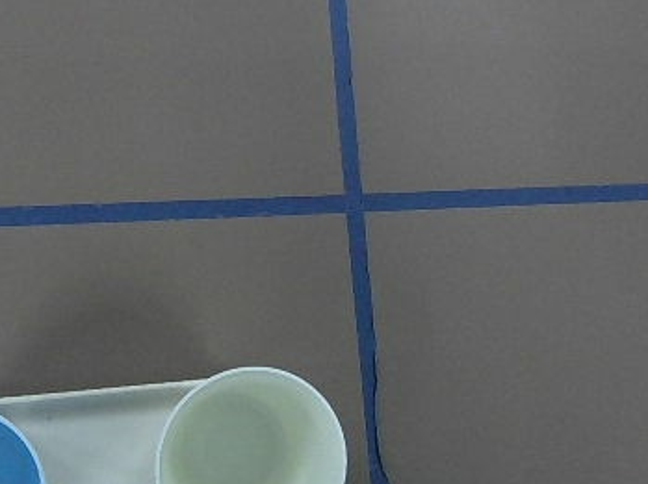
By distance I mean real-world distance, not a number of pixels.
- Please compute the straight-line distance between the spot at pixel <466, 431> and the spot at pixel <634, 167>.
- about 182 mm
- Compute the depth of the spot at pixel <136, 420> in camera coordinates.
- about 416 mm
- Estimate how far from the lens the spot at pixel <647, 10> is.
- about 519 mm
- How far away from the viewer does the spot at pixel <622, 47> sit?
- about 511 mm
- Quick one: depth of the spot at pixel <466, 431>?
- about 453 mm
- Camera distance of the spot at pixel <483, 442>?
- about 454 mm
